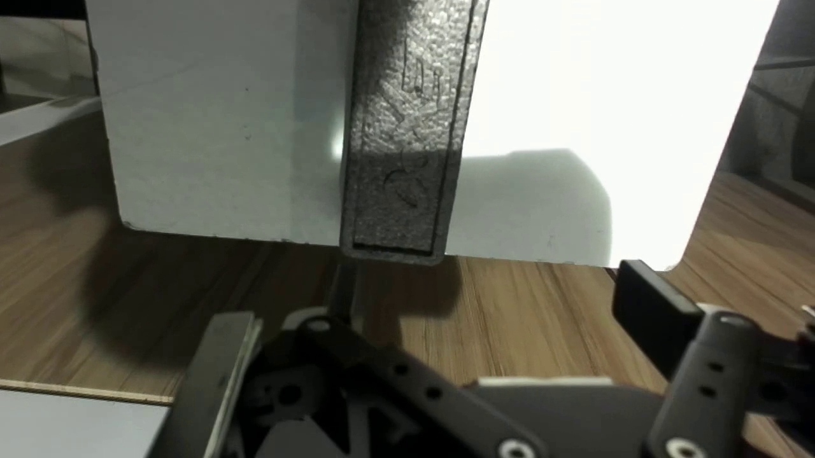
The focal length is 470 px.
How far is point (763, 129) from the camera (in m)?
1.156
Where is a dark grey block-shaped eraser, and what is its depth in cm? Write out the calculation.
Location: (417, 34)
Endpoints: (348, 121), (464, 133)
Size in the image = √((464 − 348)² + (133 − 121)²) = 117 px
Real size ≈ 5.1 cm
Distance from the camera = focal length × real size / size in the image = 470 × 5.1 / 117 = 20.5 cm
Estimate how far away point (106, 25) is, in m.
0.214
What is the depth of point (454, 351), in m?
0.441
